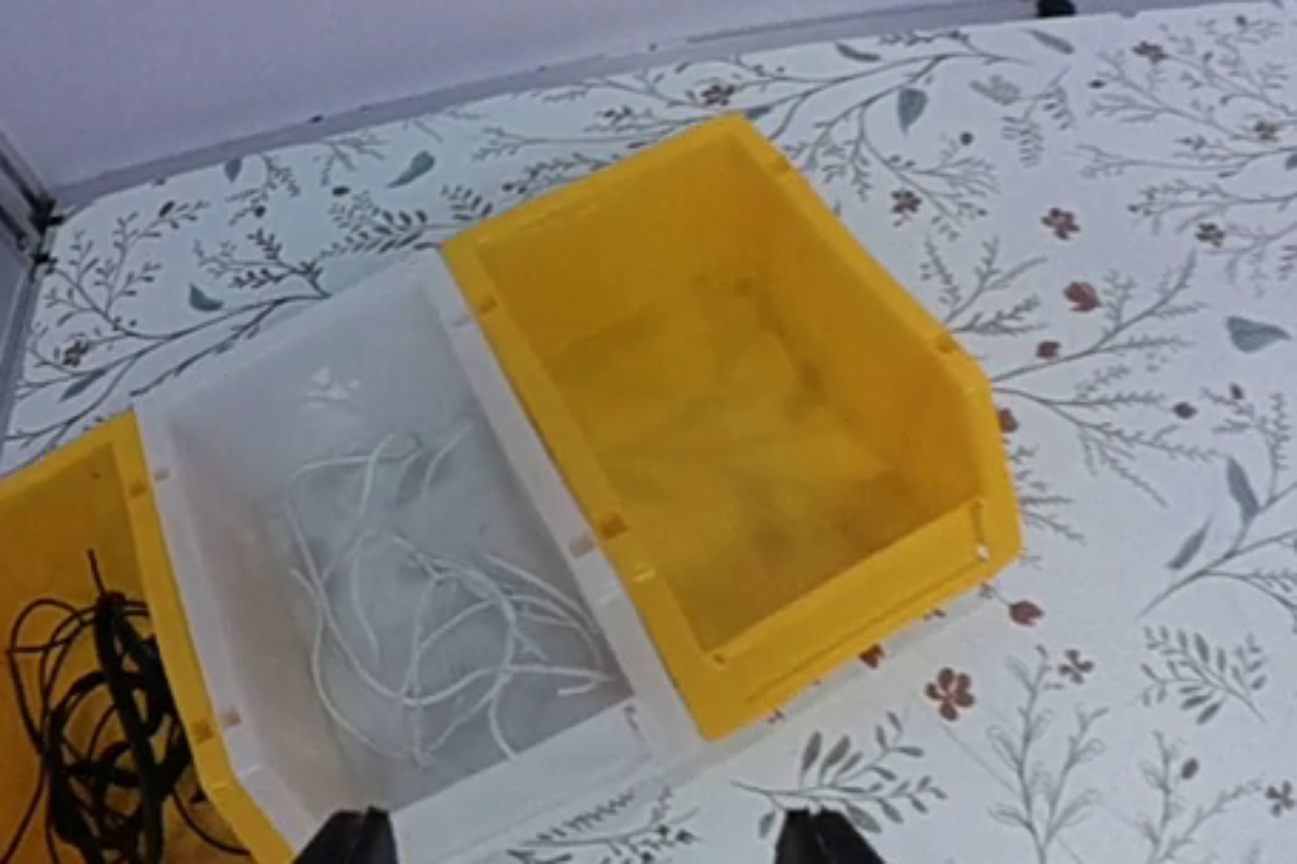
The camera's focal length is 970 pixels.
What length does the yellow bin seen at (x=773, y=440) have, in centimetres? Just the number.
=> 18.0
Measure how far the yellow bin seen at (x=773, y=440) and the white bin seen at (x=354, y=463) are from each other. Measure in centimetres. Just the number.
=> 15.9
